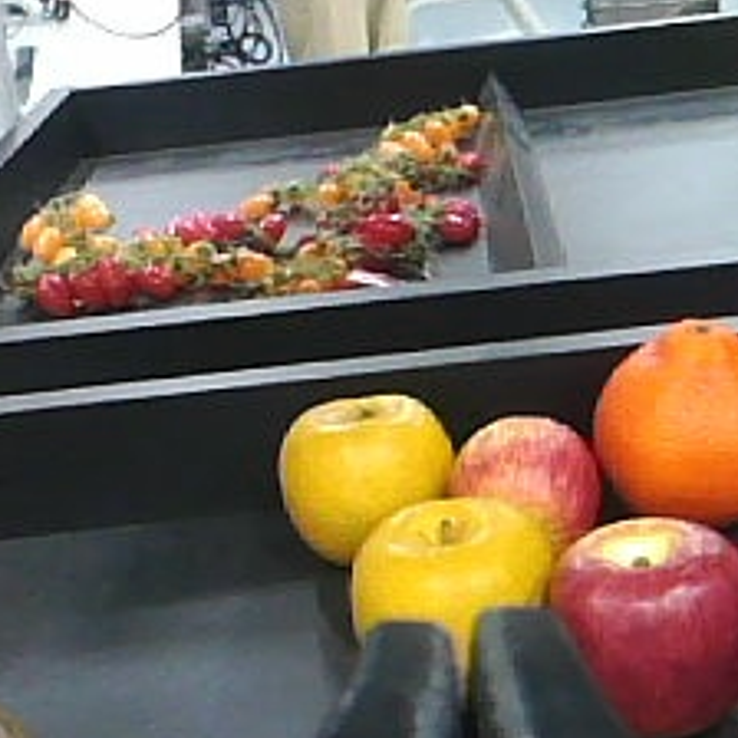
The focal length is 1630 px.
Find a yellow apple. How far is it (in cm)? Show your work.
Position in the image: (449, 558)
Edge pixels: (359, 550), (543, 602)
Apparent size = √((543 − 359)² + (602 − 550)²) = 191 px
Physical size ≈ 7.6 cm
Depth = focal length × physical size / apparent size = 1630 × 7.6 / 191 = 64.9 cm
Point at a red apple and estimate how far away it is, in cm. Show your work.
Position in the image: (660, 621)
Edge pixels: (612, 522), (729, 713)
Apparent size = √((729 − 612)² + (713 − 522)²) = 224 px
Physical size ≈ 8.2 cm
Depth = focal length × physical size / apparent size = 1630 × 8.2 / 224 = 59.7 cm
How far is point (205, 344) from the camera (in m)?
0.915
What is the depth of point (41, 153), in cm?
142.9
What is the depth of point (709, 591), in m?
0.594
